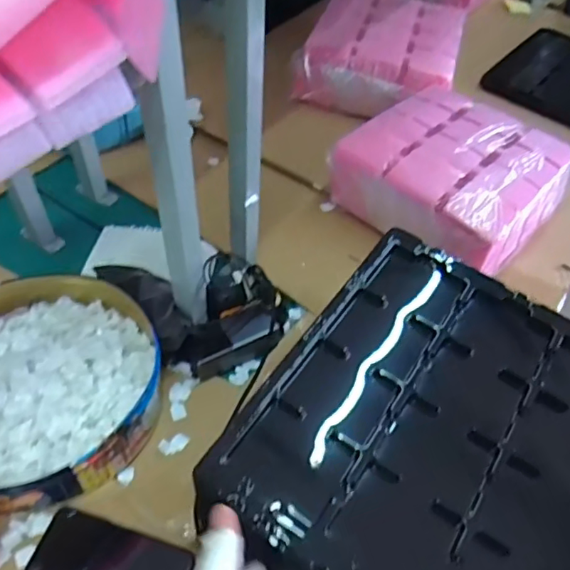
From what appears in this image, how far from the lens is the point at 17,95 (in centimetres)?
36.7

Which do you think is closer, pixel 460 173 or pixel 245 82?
pixel 245 82

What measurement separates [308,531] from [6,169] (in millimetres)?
359

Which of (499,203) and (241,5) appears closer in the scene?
(241,5)

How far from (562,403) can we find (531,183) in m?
0.430

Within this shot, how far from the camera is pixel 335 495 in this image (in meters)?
0.481

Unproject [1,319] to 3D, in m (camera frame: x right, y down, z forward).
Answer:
(-0.389, 0.047, 0.767)

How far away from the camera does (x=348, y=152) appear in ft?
2.869

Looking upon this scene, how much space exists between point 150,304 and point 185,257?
14.0 centimetres

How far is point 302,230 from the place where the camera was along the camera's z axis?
95.1 centimetres

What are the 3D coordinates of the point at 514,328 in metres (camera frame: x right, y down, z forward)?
(0.244, 0.046, 0.582)

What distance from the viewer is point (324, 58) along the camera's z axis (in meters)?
1.074

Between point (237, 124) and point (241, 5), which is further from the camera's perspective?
point (237, 124)

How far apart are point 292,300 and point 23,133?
531 millimetres

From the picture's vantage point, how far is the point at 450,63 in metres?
1.058

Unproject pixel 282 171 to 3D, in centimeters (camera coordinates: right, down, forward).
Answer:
(-0.4, -21.1, 103.1)

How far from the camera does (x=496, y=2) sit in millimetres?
1494

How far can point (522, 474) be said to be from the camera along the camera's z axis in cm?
49.7

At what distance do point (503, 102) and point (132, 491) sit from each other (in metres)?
1.118

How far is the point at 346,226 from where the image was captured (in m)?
0.937

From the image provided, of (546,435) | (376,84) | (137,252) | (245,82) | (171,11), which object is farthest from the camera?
(376,84)

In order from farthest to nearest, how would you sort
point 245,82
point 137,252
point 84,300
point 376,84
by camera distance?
point 376,84 → point 137,252 → point 84,300 → point 245,82

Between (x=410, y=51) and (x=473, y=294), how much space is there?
66.5cm
